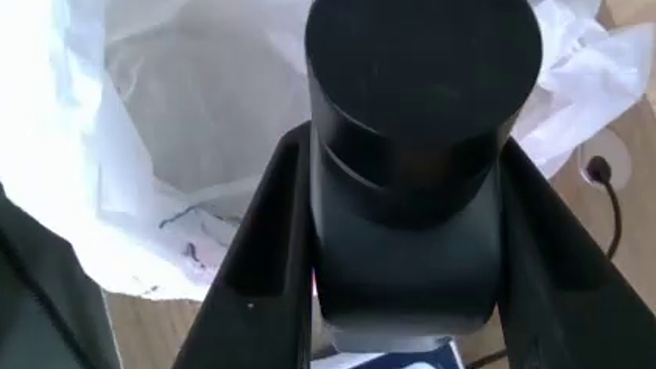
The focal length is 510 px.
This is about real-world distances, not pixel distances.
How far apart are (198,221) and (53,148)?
0.319 ft

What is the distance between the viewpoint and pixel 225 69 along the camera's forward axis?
0.357 m

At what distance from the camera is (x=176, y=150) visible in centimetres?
34.0

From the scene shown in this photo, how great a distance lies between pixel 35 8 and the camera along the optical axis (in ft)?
0.783

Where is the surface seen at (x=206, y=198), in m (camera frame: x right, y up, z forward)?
(-0.079, -0.009, 0.337)

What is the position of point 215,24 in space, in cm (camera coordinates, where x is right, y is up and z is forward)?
(-7.9, 11.3, 35.6)

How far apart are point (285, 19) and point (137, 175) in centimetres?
16.0

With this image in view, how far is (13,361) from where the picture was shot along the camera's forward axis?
94.5cm

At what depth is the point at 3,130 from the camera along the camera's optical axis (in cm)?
23.7

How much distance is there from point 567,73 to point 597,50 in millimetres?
24

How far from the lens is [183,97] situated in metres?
0.348

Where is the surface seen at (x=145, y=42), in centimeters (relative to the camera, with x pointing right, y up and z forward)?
(-12.4, 9.7, 34.6)

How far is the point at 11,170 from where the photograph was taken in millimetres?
245

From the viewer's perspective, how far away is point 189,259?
284mm

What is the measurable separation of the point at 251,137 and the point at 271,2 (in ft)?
0.326

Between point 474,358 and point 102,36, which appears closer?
point 102,36

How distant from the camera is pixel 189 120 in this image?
0.346m

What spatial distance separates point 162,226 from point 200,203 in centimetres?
4.6

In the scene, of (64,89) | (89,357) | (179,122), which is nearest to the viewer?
(64,89)

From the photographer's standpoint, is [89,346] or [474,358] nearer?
[474,358]

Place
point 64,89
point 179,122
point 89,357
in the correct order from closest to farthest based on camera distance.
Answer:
point 64,89
point 179,122
point 89,357

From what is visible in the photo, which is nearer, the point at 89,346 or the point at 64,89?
the point at 64,89

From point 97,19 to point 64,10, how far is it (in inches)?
0.59
